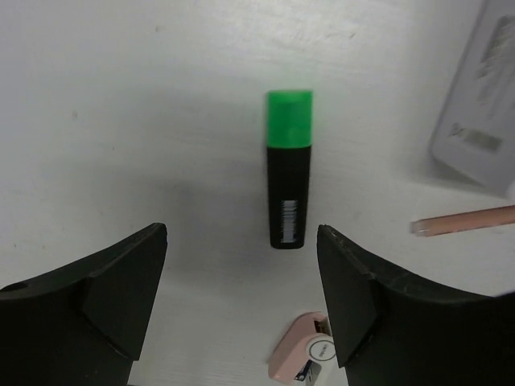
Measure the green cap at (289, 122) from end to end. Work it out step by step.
Physical size ≈ 3.3 cm
Edge pixels: (289, 90), (289, 148)
Apparent size = 148 - 90 = 58 px
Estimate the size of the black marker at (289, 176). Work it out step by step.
Physical size ≈ 10.3 cm
Edge pixels: (289, 91), (289, 248)
Apparent size = 248 - 91 = 157 px
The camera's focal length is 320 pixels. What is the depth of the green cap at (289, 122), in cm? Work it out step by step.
Depth = focal length · physical size / apparent size = 320 · 3.3 / 58 = 18.2 cm
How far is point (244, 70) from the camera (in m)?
0.187
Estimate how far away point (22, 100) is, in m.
0.194
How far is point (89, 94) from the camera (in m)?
0.193
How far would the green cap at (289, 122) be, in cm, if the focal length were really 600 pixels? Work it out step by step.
Depth = focal length · physical size / apparent size = 600 · 3.3 / 58 = 34.1 cm
